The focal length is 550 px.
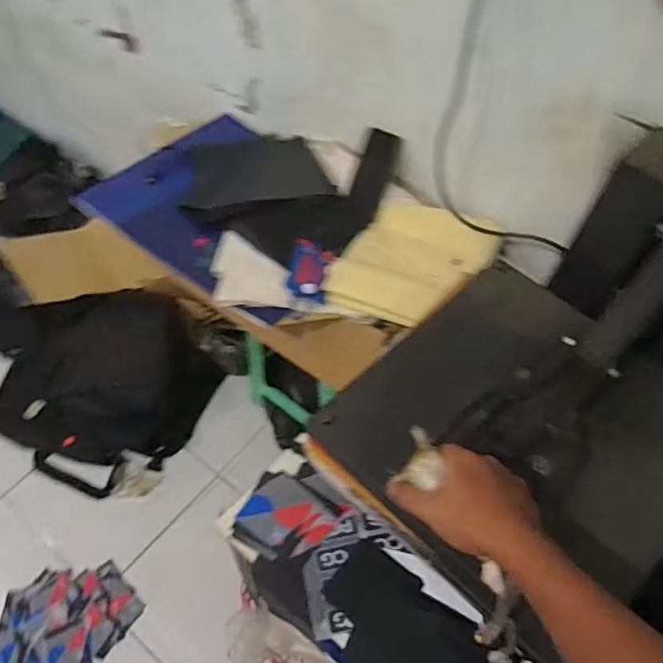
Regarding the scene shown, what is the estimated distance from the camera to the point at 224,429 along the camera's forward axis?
1.509m

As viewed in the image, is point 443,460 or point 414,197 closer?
point 443,460

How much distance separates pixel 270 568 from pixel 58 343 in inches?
44.23

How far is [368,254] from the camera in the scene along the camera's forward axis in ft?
3.403

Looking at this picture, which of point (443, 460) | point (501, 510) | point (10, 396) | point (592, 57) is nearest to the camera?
point (501, 510)

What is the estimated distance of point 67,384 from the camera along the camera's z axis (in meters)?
1.535

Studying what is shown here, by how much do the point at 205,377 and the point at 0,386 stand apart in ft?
1.868

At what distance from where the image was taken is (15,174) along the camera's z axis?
2115mm

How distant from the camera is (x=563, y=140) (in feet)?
2.818

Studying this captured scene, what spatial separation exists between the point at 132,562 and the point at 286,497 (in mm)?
594

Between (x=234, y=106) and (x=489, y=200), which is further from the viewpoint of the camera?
(x=234, y=106)

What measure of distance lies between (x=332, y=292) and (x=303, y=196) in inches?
10.04

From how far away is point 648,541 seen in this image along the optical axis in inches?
21.90

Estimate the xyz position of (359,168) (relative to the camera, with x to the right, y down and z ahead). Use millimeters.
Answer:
(56, -311, 1111)

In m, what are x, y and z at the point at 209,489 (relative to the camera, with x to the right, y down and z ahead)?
(-0.318, 0.414, 1.416)

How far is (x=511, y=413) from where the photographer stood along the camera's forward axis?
24.97 inches

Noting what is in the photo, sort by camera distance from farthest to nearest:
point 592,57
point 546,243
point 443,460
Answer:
point 546,243, point 592,57, point 443,460

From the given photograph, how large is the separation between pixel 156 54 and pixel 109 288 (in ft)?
2.085

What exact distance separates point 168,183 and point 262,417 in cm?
65.9

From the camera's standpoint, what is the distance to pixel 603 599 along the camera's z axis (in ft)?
1.221

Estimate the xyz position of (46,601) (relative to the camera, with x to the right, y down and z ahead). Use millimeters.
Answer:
(-670, 637, 1259)

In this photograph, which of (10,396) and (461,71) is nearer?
(461,71)

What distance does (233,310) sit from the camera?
3.207 ft
